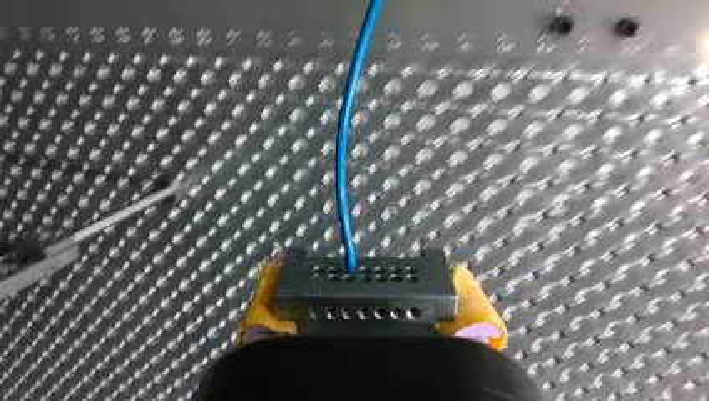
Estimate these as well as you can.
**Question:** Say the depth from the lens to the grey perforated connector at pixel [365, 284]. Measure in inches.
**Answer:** approx. 4.5 inches

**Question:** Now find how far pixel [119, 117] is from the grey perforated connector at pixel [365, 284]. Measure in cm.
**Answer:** approx. 30.2 centimeters

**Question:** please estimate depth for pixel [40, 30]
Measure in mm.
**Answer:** approx. 344 millimeters

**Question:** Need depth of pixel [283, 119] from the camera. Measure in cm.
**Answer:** approx. 31.8 centimeters

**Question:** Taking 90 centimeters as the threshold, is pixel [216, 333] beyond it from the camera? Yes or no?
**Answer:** no

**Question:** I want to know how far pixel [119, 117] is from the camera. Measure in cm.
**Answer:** approx. 35.2 centimeters

